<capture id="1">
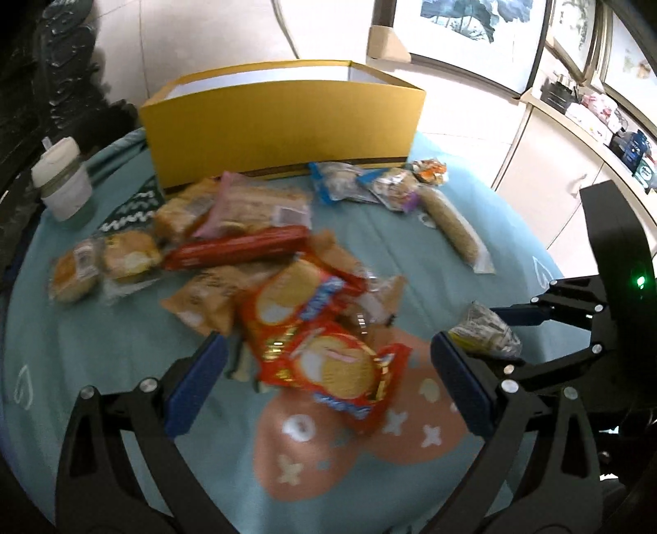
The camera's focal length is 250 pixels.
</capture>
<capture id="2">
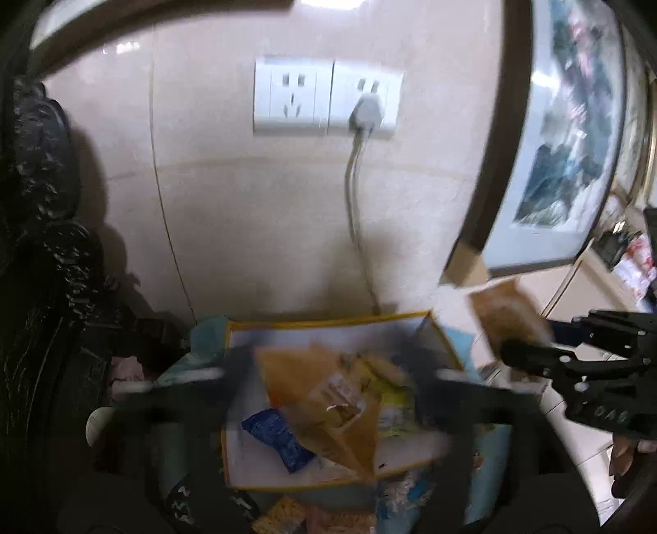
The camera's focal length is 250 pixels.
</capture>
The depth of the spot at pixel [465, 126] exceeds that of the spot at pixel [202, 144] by 1.6 inches.
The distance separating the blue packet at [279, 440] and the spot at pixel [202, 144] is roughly 15.0 inches.
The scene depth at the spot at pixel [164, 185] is 10.2 inches.
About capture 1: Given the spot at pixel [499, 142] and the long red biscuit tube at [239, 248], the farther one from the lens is the spot at pixel [499, 142].
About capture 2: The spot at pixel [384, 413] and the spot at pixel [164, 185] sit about 17.4 inches from each other.
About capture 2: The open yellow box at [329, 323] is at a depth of 14.1 inches.
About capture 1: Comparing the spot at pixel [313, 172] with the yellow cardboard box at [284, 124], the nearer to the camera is the yellow cardboard box at [284, 124].
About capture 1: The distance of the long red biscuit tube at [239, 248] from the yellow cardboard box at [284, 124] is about 5.8 inches.
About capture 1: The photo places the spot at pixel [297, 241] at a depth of 7.0 inches.
